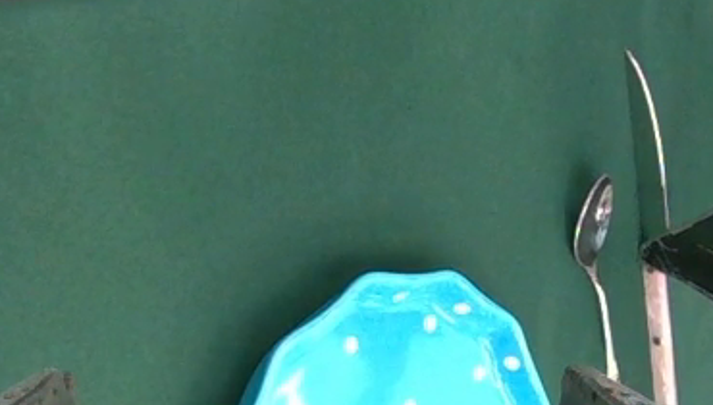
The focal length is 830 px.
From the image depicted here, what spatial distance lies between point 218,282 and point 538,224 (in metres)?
0.201

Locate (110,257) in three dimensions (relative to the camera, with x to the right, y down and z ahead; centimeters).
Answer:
(-8.6, 1.9, 28.7)

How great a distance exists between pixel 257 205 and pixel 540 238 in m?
0.184

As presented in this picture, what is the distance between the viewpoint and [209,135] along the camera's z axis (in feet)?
1.030

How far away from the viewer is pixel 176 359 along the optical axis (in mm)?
303

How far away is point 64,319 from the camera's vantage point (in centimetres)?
27.6

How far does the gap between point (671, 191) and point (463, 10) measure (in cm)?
21.7

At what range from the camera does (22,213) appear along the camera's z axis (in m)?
0.267

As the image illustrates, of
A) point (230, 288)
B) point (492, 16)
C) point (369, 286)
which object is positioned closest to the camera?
point (230, 288)

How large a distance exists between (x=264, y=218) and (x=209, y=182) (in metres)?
0.029

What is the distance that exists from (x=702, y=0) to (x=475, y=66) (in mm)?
239

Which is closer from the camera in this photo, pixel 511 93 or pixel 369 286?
pixel 369 286

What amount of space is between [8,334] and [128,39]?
4.26 inches

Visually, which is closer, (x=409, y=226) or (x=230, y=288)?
(x=230, y=288)

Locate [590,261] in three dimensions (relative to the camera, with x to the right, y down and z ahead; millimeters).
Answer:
(132, 34, 475)

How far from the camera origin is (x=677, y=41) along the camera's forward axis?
0.548 m

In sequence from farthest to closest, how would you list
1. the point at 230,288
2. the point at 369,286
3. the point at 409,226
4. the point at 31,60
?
the point at 409,226 → the point at 369,286 → the point at 230,288 → the point at 31,60

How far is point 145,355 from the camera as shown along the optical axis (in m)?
0.296

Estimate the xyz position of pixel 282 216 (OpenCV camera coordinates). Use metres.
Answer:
(-0.030, 0.006, 0.337)

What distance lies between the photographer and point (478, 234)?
41.7 centimetres

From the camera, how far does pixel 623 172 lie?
0.504 meters

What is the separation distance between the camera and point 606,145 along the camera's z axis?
0.491 metres
